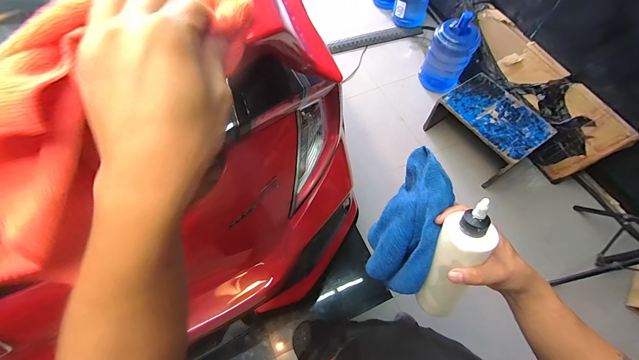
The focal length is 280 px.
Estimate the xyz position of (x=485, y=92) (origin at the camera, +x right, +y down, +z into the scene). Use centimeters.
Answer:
(91.1, -48.0, 153.3)

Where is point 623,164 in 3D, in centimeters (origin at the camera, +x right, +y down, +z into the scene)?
(141.6, -7.3, 130.5)

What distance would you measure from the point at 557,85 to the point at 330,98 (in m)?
1.390

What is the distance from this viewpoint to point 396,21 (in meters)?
2.171

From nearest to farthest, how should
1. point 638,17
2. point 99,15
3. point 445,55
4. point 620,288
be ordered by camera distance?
point 99,15 → point 638,17 → point 620,288 → point 445,55

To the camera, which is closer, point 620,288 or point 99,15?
point 99,15

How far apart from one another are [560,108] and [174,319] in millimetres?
1845

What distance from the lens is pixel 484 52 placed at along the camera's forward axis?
66.47 inches

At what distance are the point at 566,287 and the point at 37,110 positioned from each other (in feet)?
6.290

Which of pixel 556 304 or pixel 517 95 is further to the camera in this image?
pixel 517 95

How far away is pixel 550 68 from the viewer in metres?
1.450

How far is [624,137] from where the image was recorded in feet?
4.038

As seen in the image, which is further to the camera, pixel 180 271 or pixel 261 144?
pixel 261 144

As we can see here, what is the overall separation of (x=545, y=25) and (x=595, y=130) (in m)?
0.591

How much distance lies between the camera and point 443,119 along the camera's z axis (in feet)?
5.309

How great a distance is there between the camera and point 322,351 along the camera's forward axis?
548mm

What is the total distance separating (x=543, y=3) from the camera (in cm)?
140.6

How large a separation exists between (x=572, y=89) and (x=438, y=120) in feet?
2.016

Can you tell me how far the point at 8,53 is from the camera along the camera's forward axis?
0.523ft

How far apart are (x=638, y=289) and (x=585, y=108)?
82.2 cm

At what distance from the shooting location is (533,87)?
1506 millimetres

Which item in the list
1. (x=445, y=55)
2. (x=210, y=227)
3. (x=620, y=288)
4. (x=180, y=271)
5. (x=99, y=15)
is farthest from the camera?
(x=445, y=55)

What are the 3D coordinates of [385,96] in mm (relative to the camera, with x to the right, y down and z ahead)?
(429, -541, 1813)
